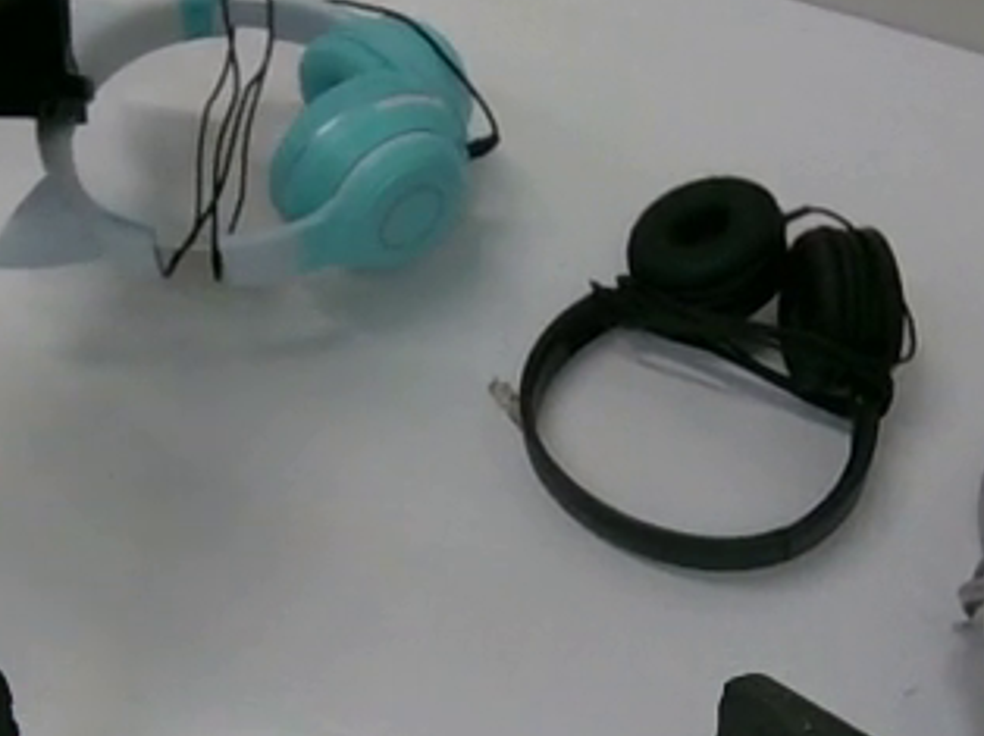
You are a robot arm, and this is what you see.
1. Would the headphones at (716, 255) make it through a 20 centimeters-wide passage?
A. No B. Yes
B
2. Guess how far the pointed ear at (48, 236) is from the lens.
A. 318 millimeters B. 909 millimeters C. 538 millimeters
C
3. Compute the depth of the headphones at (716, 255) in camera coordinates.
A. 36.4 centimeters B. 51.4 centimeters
B
